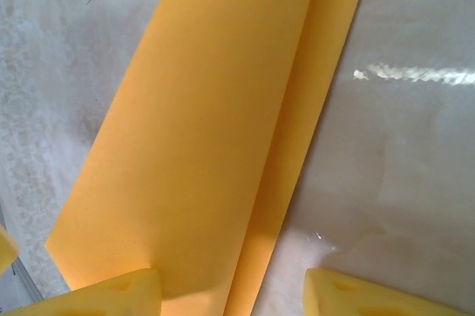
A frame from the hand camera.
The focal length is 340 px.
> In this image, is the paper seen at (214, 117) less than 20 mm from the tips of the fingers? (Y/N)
N
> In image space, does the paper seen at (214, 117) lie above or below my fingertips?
above
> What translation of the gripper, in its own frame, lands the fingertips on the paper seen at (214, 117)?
left by 5 mm / up by 42 mm / forward by 18 mm
